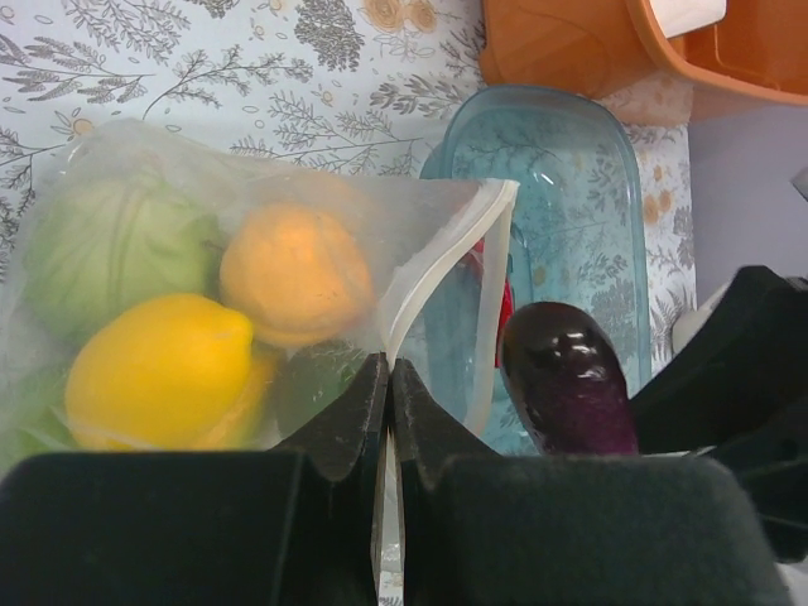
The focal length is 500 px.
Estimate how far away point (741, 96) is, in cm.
43.4
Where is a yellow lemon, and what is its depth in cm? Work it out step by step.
Position in the image: (160, 375)
Endpoints: (71, 371), (249, 371)
Size in pixels = 249 - 71 = 178 px
Actual size: about 7.5 cm
Distance from the camera = focal length * actual size / size in pixels = 500 * 7.5 / 178 = 21.1 cm
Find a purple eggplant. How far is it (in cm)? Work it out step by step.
Position in the image: (562, 375)
Endpoints: (509, 393), (621, 371)
Size in pixels = sqrt((621 - 509)^2 + (393 - 371)^2) = 114 px
Actual size: about 4.4 cm
Distance from the camera = focal length * actual size / size in pixels = 500 * 4.4 / 114 = 19.3 cm
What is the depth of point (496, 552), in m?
0.030
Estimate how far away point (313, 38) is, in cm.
37.4
